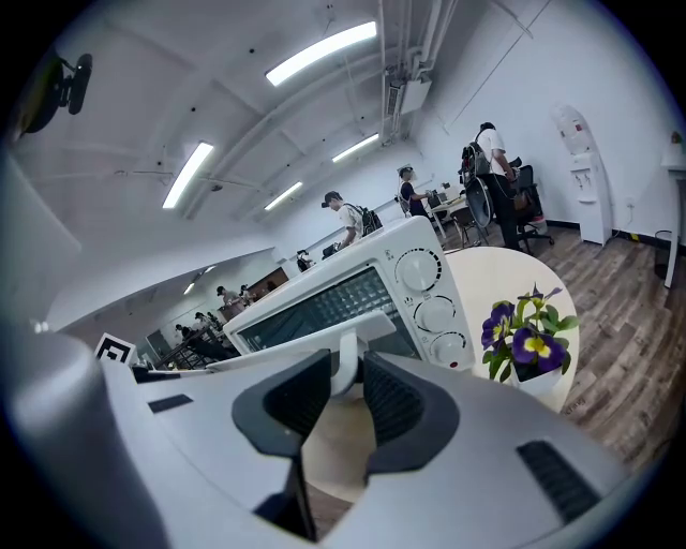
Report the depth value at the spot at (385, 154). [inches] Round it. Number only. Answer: 159
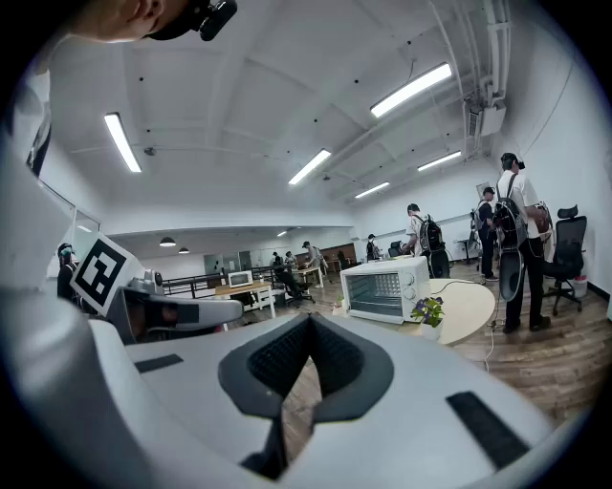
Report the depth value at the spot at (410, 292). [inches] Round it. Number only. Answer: 20
